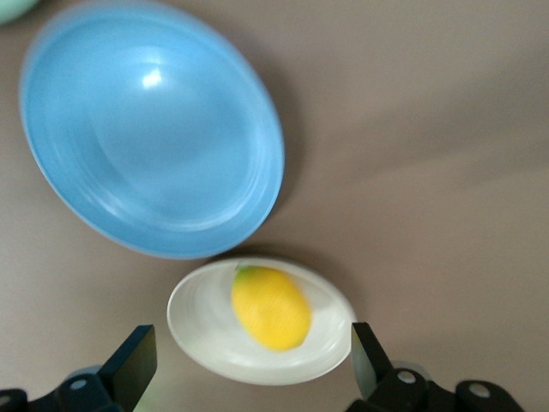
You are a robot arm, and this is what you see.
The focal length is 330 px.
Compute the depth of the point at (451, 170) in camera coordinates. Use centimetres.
It's 25.7 centimetres away.
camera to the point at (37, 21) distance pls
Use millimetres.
Looks like 233 millimetres.
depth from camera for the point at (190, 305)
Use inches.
Somewhere near 13.8 inches.
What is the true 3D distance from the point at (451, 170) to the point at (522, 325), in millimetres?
Straight line: 196 millimetres.
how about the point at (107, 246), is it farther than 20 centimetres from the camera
Yes
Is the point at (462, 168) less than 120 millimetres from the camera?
No
